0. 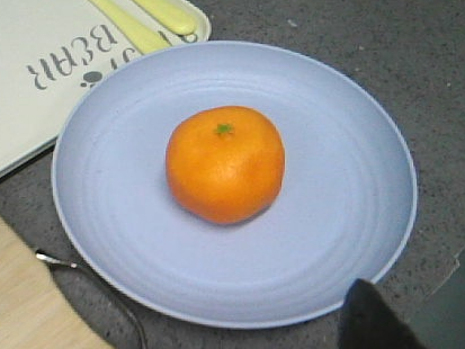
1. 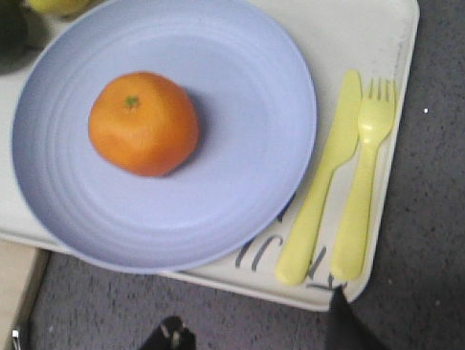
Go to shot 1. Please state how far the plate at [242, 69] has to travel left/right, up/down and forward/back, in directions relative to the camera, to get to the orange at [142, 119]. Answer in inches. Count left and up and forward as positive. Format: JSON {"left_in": 2.5, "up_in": -2.1, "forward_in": -2.9}
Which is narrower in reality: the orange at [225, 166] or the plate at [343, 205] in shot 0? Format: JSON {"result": "orange"}
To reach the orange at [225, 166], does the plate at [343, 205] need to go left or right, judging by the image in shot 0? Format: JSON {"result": "left"}
